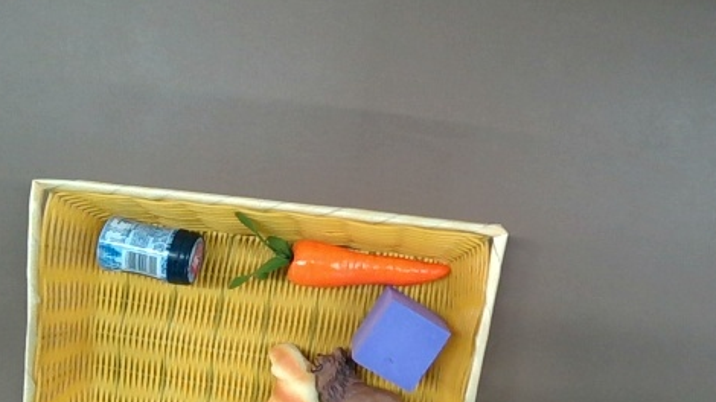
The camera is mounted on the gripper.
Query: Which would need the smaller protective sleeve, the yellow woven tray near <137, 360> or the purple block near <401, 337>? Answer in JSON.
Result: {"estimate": "the purple block"}
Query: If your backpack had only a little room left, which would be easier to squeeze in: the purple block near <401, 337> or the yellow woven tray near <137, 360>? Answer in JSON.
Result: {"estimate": "the purple block"}
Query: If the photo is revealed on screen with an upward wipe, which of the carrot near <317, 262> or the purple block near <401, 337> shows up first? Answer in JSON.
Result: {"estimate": "the purple block"}
